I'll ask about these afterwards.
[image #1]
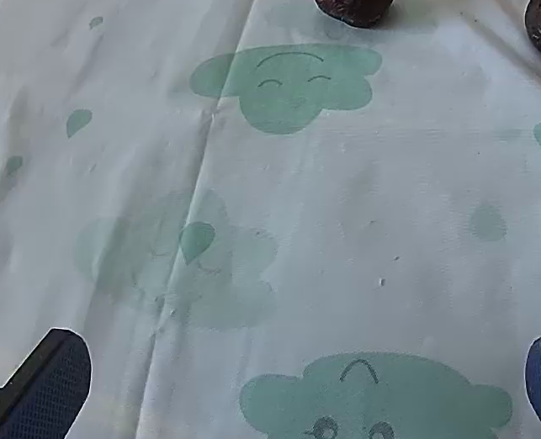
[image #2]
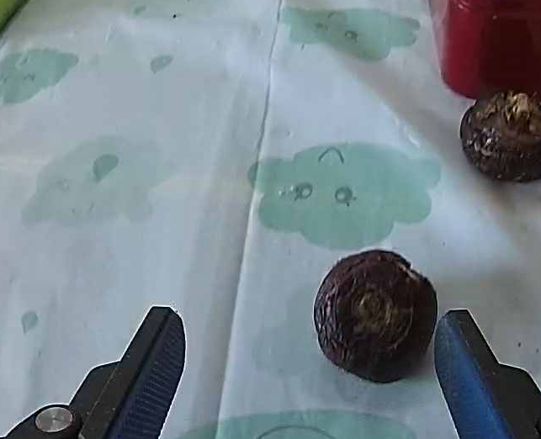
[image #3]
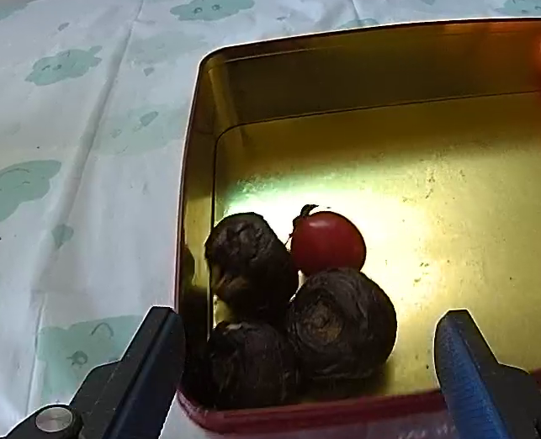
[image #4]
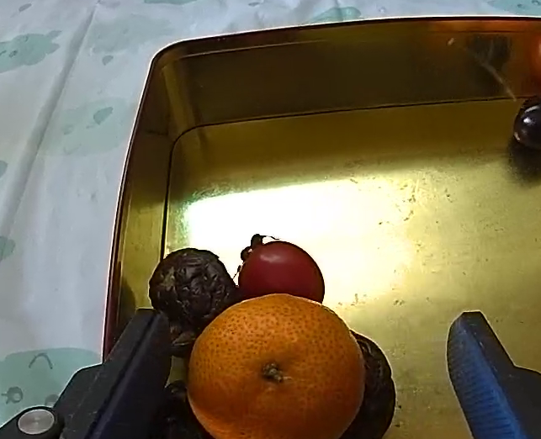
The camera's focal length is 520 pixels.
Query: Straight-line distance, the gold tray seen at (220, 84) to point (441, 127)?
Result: 0.104 metres
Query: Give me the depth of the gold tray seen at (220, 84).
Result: 0.221 metres
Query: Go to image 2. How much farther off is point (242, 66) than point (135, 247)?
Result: 0.043 metres
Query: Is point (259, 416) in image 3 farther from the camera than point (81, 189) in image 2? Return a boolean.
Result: false
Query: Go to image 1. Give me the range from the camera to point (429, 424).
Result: 0.122 metres
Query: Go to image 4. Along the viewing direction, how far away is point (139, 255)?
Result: 0.165 metres
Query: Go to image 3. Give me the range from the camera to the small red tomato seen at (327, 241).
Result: 0.189 metres
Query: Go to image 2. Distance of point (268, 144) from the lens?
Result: 0.201 metres
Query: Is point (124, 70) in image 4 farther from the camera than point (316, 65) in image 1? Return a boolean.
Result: true
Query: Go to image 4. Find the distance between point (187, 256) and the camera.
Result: 0.156 metres
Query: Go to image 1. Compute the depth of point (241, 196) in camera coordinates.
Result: 0.165 metres
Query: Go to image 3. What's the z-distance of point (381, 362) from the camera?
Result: 0.166 metres
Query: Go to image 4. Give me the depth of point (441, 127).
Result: 0.230 metres
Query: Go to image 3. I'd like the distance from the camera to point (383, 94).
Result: 0.261 metres
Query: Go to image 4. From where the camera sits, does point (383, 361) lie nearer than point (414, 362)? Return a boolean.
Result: true
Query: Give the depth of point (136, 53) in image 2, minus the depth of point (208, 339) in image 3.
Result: 0.082 metres
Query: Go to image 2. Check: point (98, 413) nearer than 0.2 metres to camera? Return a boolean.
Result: true
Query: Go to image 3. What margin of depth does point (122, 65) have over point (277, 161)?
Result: 0.085 metres
